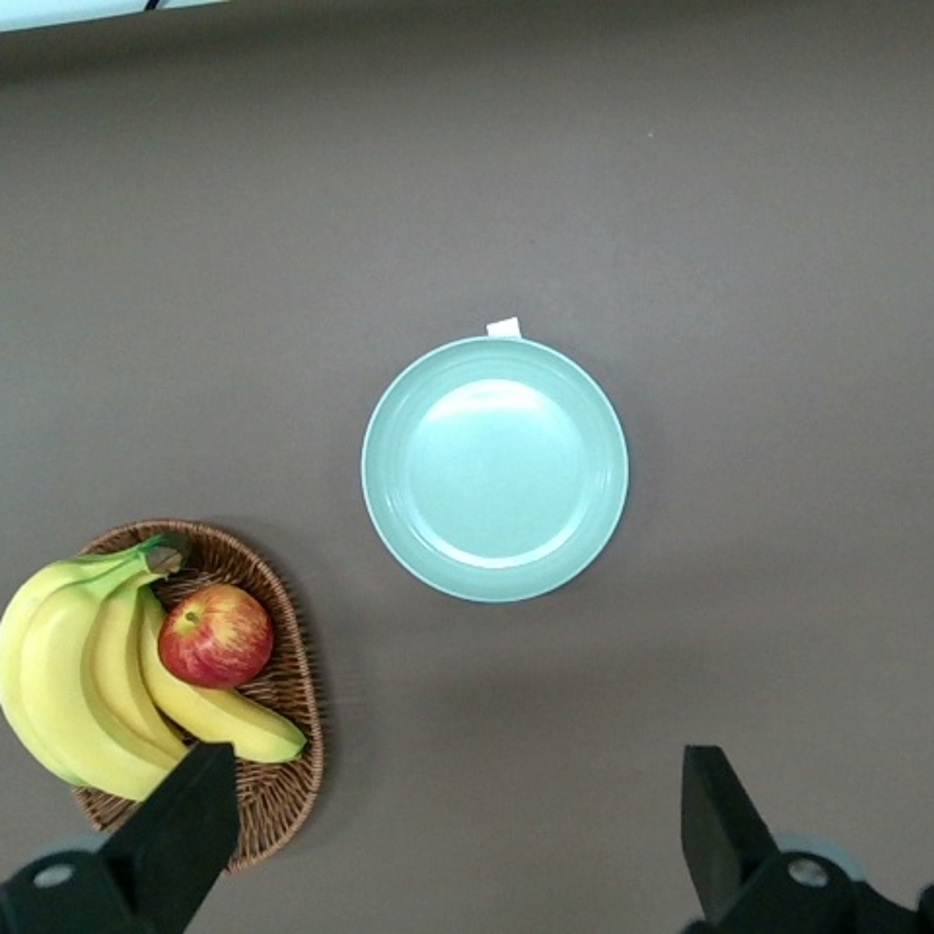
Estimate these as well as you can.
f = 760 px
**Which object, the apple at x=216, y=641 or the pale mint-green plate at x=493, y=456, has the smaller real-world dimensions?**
The apple.

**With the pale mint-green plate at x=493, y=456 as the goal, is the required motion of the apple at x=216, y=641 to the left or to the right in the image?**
Right.

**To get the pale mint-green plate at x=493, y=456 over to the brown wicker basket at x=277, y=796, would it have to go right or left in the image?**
Left.

